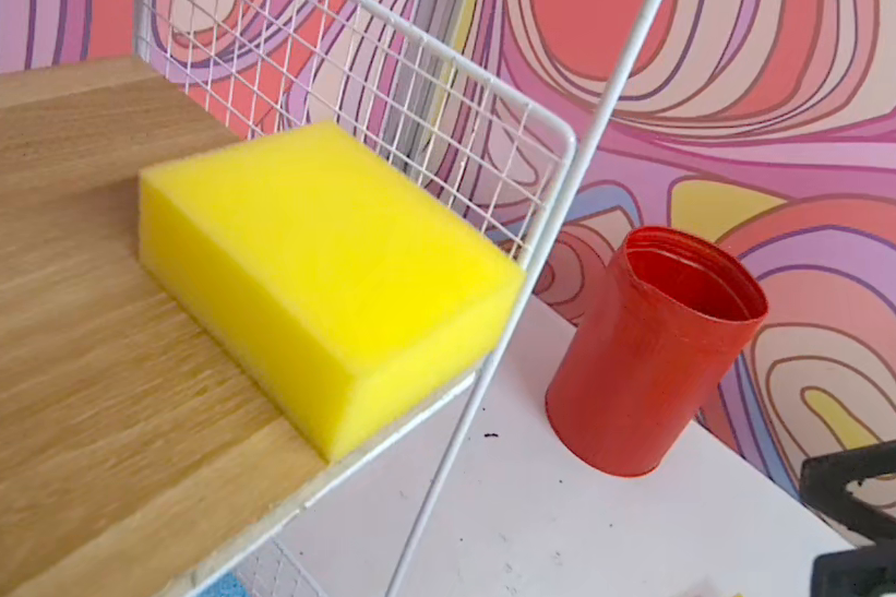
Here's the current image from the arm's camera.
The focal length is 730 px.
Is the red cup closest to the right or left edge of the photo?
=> right
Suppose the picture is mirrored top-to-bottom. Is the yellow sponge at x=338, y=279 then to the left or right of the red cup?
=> left
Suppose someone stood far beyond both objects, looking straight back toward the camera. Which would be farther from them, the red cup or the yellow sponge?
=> the yellow sponge
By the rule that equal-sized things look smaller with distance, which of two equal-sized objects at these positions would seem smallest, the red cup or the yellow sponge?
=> the red cup
